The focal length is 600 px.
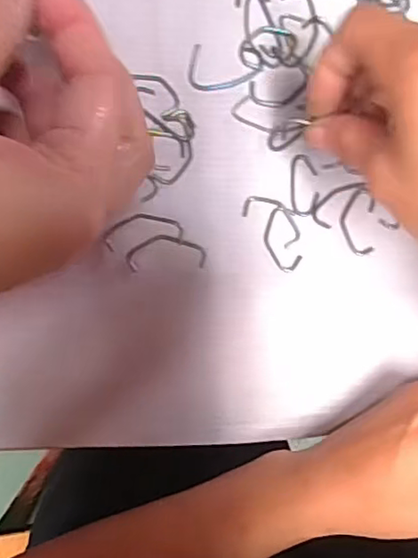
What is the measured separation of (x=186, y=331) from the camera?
30.4 centimetres

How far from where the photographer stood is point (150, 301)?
0.992 feet

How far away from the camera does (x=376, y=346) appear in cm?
31.2

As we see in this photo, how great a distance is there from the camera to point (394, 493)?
25.2cm

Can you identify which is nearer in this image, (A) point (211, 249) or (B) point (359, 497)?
(B) point (359, 497)

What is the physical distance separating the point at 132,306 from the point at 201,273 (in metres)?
0.04

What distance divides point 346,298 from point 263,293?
0.04 meters

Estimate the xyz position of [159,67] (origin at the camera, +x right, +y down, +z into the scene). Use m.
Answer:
(-0.024, -0.105, 0.317)

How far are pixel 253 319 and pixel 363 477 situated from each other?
0.322ft

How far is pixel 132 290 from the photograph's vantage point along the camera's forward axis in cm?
30.2

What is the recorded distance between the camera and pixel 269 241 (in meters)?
0.31

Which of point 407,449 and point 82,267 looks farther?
point 82,267

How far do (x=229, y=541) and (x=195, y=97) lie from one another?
0.22 metres

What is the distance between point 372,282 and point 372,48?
12.9 centimetres

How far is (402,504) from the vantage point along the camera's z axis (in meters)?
0.25

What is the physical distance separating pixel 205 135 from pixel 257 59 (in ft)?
0.15

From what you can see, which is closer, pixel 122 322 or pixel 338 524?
pixel 338 524

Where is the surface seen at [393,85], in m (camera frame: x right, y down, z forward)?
(0.064, -0.066, 0.214)

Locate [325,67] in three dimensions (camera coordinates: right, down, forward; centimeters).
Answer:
(4.8, -8.5, 25.3)

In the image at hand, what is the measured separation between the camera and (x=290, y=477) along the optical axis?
0.891ft

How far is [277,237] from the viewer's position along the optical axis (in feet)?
1.03
